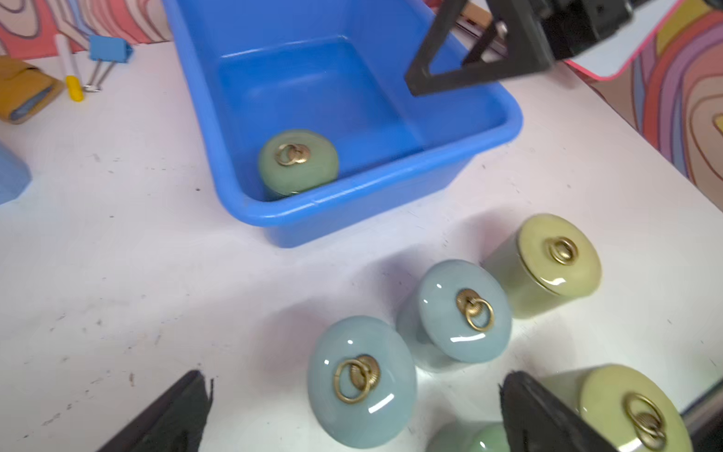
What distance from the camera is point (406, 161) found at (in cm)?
27.0

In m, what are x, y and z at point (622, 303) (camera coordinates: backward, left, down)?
(-0.381, -0.309, 0.086)

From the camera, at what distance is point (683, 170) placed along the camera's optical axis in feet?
1.828

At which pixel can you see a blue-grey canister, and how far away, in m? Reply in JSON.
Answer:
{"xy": [361, 382], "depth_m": 0.213}

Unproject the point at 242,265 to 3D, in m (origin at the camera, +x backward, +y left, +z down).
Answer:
(-0.337, 0.129, 0.040)

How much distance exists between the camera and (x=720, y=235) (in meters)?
0.453

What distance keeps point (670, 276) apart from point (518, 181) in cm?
21.1

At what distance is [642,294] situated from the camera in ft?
1.282

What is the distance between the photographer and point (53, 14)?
428 mm

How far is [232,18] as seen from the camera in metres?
0.444

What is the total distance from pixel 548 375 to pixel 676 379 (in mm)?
164

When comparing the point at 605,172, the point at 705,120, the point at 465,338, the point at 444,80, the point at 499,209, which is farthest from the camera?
the point at 705,120

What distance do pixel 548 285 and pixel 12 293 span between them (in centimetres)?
50.0

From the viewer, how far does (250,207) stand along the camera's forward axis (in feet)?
0.751

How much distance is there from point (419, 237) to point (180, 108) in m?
0.368

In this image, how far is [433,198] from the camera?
16.29 inches

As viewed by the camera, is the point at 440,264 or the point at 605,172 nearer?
the point at 440,264

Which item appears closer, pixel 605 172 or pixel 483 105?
pixel 483 105
